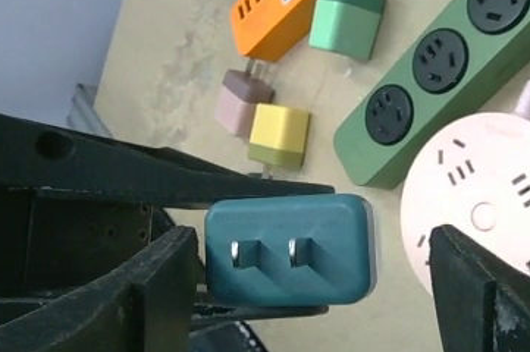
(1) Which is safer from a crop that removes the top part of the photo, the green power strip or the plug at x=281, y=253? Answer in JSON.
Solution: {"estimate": "the plug"}
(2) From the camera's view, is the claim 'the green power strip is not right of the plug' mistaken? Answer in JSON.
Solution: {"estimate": "yes"}
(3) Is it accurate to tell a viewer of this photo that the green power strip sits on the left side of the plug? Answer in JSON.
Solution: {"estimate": "no"}
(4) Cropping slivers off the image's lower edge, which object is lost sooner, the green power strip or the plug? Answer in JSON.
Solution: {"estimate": "the plug"}
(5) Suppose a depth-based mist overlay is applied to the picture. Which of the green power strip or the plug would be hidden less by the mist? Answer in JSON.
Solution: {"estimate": "the plug"}
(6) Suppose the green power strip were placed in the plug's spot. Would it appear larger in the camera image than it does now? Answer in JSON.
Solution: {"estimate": "yes"}
